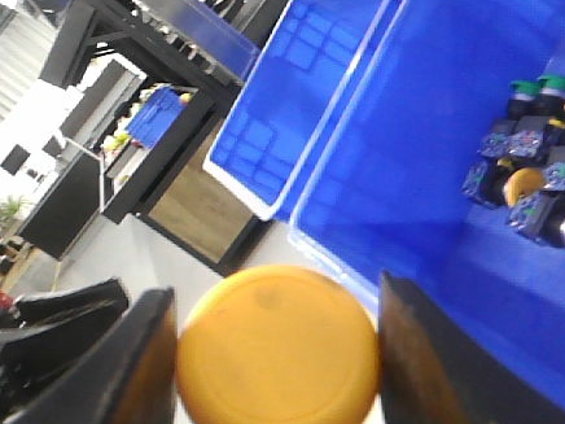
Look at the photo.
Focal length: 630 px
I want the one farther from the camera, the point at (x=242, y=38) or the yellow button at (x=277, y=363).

It would be the point at (x=242, y=38).

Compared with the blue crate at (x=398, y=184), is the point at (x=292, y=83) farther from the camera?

yes

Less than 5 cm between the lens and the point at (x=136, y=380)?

no

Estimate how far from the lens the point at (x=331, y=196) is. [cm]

Its depth is about 58 cm.

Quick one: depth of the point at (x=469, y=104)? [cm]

Looks like 61 cm.

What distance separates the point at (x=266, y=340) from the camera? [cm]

Approximately 11 cm.

